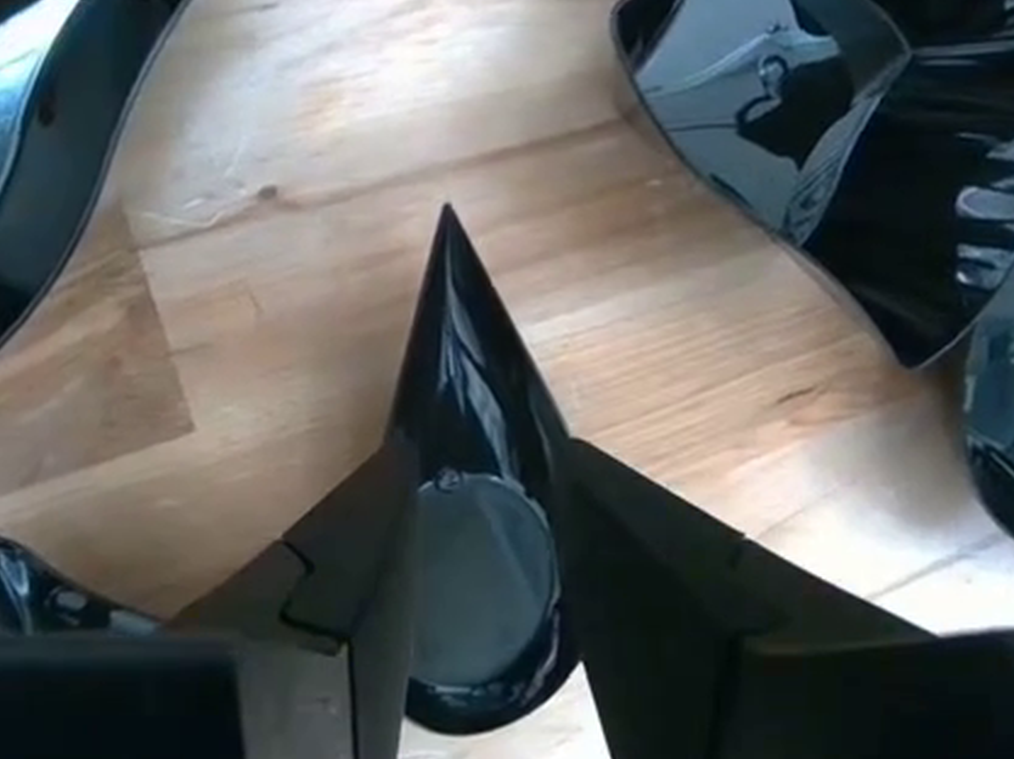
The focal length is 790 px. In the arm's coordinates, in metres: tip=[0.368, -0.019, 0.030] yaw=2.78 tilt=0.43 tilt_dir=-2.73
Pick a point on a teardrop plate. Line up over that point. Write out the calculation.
Teardrop plate: at (463, 434)
Going straight down, the gripper lands at: (455, 463)
Error right in the picture ≈ 0.001 m
Error up in the picture ≈ 0.005 m
Picture right, in the arm's axes = (cos(yaw), sin(yaw)) = (cos(2.78), sin(2.78)) = (-0.935, 0.354)
Picture up, in the arm's axes = (-sin(yaw), cos(yaw)) = (-0.354, -0.935)
Move = error right · picture right + error up · picture up = 0.001 · (-0.935, 0.354) + 0.005 · (-0.354, -0.935) = (-0.003, -0.004) m
Target = tip + move = (0.368, -0.019) + (-0.003, -0.004) = (0.365, -0.023) m
Distance to move = √((-0.003)² + (-0.004)²) = 0.005 m
Lined up before the move (within 0.02 m)? 0.005 < 0.02, so yes
